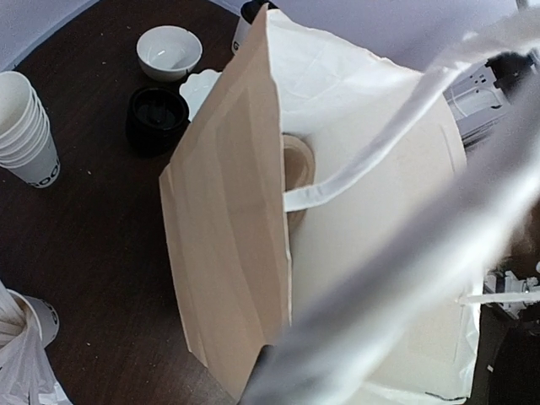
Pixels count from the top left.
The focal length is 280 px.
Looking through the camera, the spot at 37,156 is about 249 mm away.
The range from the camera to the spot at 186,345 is 363 mm.
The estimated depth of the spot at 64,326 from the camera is 296 mm.
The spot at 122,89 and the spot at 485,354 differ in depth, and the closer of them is the spot at 122,89.
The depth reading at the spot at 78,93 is 381 mm.
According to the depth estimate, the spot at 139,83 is 436 mm from the camera.
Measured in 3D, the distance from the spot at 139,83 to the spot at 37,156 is 253 mm.
